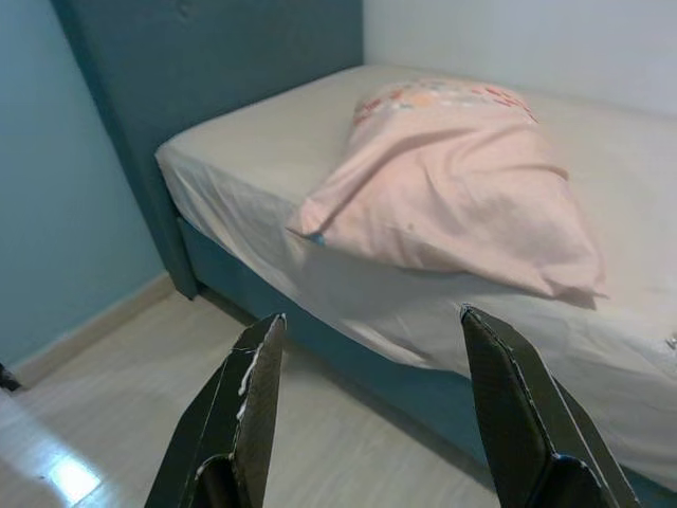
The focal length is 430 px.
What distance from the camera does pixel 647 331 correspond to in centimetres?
47.6

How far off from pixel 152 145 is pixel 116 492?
687 mm

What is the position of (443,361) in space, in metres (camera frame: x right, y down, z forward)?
(0.148, 0.158, 0.638)

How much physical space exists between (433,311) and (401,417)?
1.235ft

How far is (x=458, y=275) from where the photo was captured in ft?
1.826

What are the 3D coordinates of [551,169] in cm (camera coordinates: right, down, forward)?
(27.6, -11.2, 57.3)

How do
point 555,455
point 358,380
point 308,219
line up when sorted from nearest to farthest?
point 555,455, point 308,219, point 358,380

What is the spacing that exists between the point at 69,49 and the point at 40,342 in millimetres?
629

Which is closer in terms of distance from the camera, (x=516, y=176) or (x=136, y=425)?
(x=516, y=176)

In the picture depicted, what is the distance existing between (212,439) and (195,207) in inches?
34.52

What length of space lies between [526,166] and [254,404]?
550mm

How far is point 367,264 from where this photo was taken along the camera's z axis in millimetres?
641

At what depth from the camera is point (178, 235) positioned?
1045 millimetres

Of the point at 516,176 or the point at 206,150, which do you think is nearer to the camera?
the point at 516,176

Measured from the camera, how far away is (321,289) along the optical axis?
0.738 metres

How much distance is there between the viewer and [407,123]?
607mm

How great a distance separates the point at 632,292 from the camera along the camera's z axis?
1.747 ft

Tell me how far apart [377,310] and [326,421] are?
34.7 centimetres

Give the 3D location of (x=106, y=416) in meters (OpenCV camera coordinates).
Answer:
(-0.500, 0.342, 0.907)

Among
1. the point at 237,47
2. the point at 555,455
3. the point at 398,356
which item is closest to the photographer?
the point at 555,455

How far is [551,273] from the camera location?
513 millimetres

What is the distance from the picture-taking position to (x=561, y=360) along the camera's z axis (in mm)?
515

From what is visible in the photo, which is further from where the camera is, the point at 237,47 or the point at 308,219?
the point at 237,47
